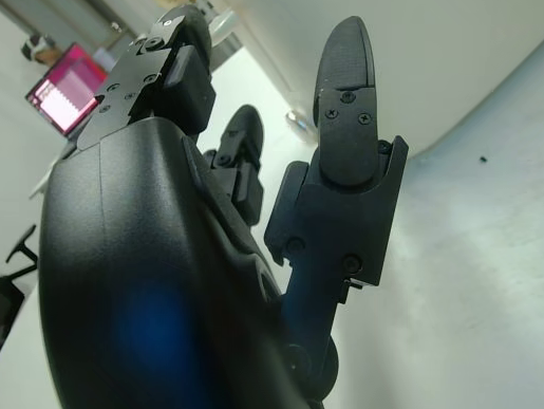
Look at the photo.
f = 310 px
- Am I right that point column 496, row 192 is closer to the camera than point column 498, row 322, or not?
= no
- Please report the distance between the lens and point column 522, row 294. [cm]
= 11.2
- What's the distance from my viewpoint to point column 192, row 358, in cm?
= 5.0
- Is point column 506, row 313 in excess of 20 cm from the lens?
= no
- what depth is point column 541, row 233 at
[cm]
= 11.8
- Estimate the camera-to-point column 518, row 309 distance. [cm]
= 11.0
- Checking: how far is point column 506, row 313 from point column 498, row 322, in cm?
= 0.5
